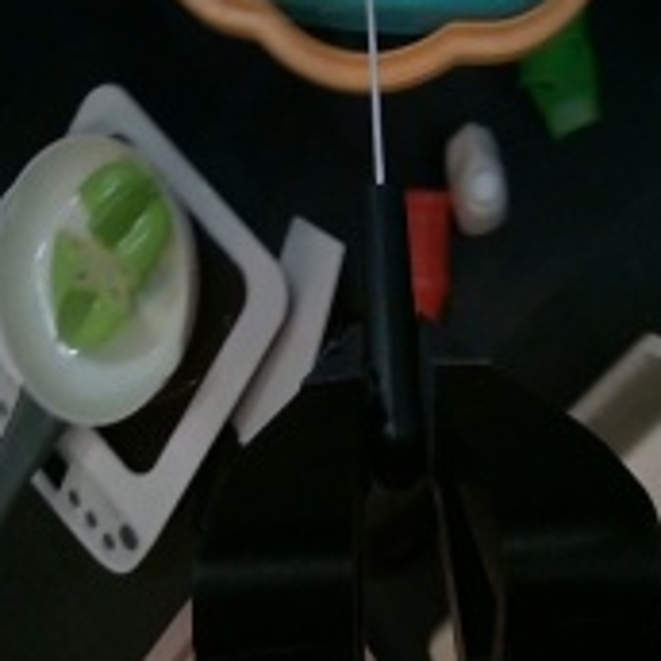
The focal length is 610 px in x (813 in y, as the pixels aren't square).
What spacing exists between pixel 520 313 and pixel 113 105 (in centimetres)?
24.5

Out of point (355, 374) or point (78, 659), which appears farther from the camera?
point (78, 659)

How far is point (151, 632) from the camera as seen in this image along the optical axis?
1.251 ft

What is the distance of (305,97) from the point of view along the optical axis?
0.349 metres

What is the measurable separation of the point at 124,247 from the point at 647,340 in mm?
275

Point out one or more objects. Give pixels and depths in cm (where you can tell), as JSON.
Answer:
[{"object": "paring knife", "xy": [390, 270]}, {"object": "white scale", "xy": [178, 370], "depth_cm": 34.2}]

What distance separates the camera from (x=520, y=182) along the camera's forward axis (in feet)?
1.059

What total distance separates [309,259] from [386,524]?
11.6cm

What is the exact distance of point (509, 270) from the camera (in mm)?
326

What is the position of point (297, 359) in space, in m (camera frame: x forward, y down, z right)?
(0.333, 0.011, -0.017)

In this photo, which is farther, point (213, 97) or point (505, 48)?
point (213, 97)

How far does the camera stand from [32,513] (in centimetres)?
39.7

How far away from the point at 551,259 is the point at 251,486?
274 millimetres

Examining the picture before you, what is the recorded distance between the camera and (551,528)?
2.87 inches

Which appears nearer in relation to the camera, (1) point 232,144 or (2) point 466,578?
(2) point 466,578

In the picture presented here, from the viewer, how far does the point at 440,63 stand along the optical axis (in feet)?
0.715

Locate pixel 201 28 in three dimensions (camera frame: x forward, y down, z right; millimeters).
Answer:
(362, -137, -78)

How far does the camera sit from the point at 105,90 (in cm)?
34.6
